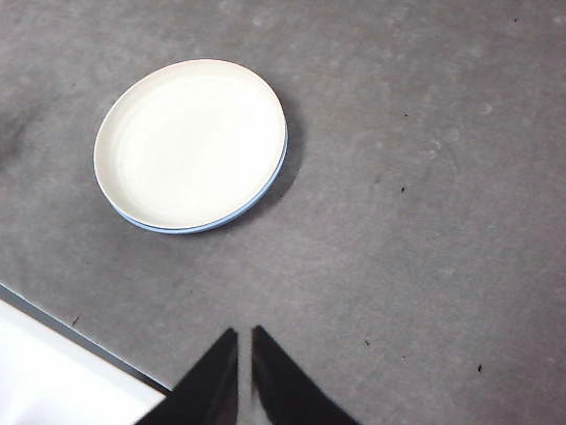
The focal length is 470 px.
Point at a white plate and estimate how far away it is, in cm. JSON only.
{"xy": [189, 149], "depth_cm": 50.1}
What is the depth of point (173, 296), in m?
0.435
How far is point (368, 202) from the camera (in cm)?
43.6
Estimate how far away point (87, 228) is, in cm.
49.5
